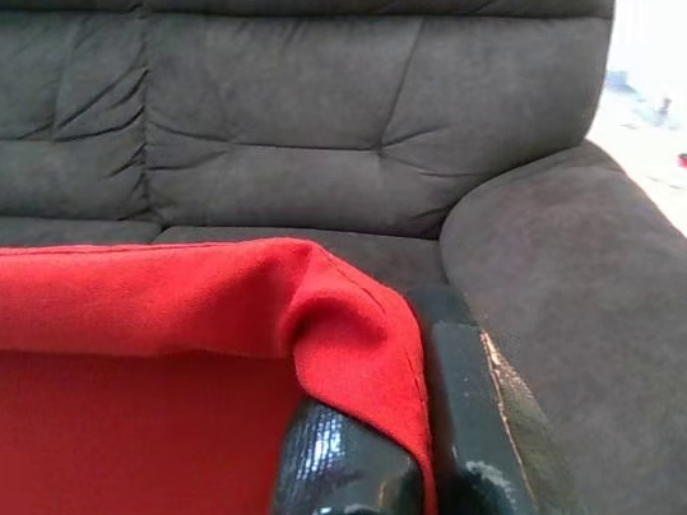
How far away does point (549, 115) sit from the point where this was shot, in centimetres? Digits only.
75.7
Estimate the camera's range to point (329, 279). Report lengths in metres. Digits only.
0.069
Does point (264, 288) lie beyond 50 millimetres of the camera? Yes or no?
Yes.
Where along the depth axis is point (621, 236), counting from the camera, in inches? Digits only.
22.0
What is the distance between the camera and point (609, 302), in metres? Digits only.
0.473
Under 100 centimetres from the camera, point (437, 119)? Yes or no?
Yes.
